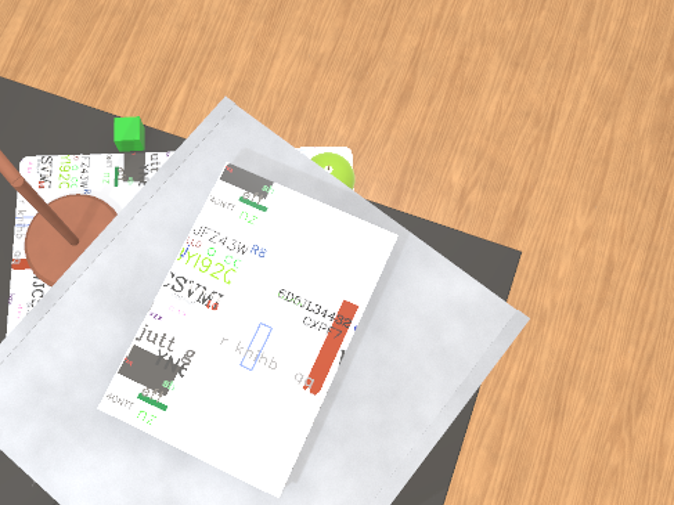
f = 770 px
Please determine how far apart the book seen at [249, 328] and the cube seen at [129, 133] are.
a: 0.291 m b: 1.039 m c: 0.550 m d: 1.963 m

c

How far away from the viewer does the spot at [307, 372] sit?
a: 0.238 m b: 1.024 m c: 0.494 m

c

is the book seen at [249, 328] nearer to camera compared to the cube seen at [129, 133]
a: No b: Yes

b

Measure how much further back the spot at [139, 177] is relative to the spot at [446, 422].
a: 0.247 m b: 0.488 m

b

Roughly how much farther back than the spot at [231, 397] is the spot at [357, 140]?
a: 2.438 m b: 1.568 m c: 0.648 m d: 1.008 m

b

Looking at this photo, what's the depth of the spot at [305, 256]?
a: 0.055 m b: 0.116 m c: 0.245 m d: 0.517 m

d

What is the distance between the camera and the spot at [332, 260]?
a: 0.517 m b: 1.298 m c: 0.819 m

a

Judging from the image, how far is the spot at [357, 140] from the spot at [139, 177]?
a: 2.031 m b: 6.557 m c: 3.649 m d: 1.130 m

d

